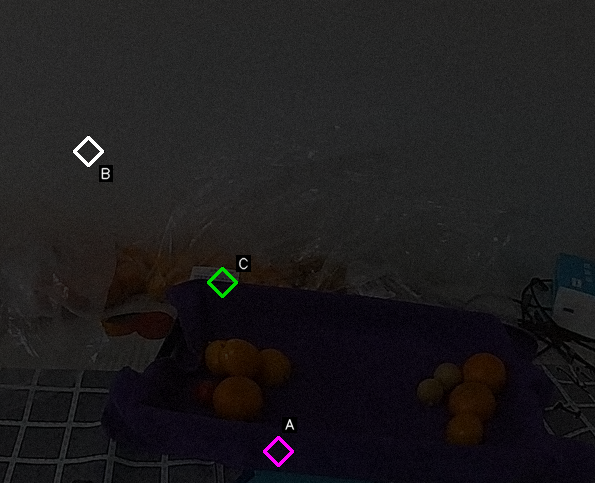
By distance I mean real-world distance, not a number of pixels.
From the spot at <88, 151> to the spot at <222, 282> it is 25.1cm.
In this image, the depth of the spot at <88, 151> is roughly 57.5cm.
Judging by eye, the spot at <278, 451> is 32.9cm from the camera.
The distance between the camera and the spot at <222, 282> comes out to 51.7cm.
